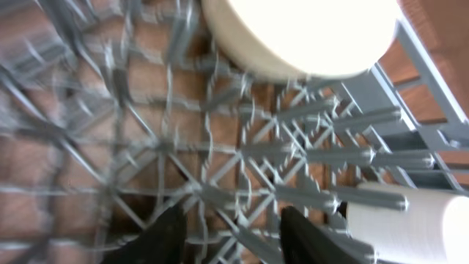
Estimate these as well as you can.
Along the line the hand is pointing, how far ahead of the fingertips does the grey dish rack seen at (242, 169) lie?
12.5cm forward.
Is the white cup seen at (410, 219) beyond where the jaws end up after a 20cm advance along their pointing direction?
no
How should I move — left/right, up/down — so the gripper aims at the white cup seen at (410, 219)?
15.1cm right and 8.0cm down, roughly.
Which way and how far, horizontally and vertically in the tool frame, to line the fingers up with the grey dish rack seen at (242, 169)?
Go 0.9cm right and 6.0cm down.
